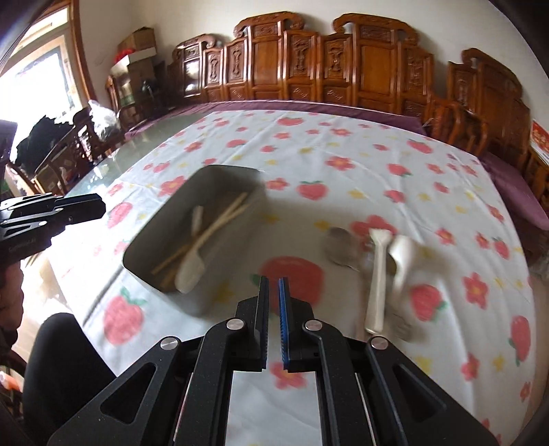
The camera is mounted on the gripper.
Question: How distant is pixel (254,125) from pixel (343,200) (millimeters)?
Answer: 408 millimeters

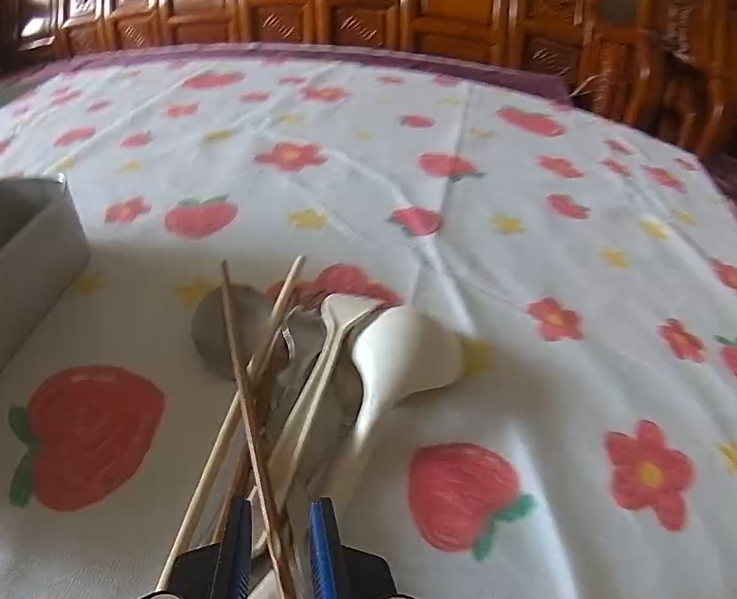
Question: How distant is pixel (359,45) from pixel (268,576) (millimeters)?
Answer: 1292 millimeters

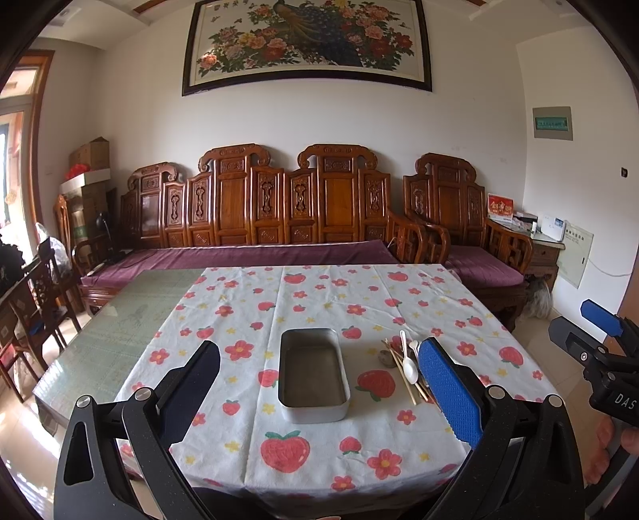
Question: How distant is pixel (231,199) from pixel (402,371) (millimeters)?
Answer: 1480 millimeters

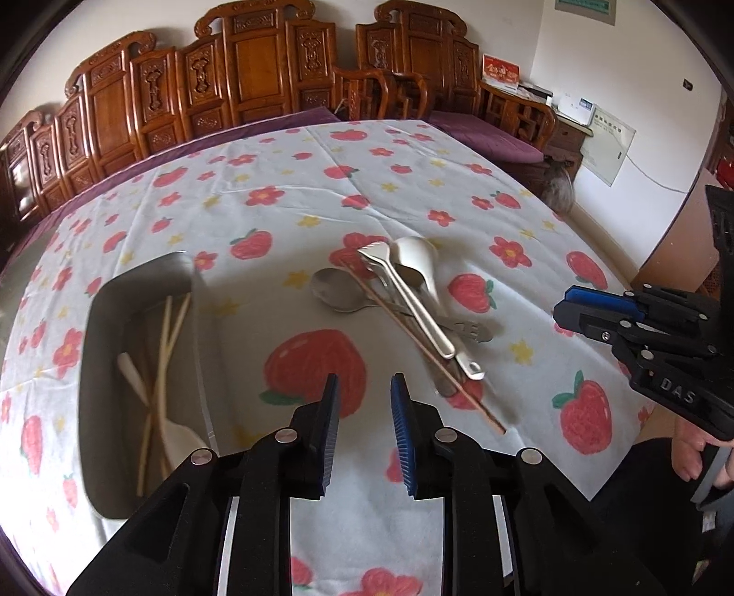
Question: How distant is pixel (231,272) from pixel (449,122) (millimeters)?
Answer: 1100 millimeters

